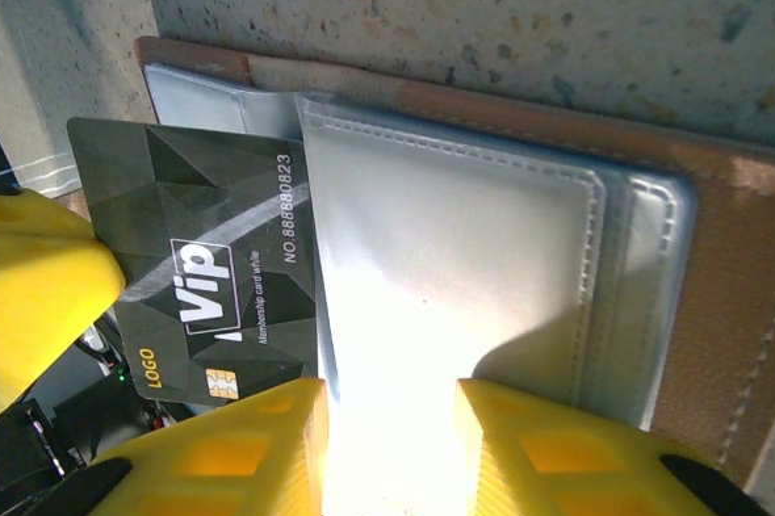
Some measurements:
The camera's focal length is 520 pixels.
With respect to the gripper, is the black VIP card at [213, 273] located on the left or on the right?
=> left
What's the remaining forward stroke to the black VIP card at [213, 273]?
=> 34 millimetres
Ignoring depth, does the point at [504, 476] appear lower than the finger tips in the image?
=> yes
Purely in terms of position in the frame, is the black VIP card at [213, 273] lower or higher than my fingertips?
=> higher
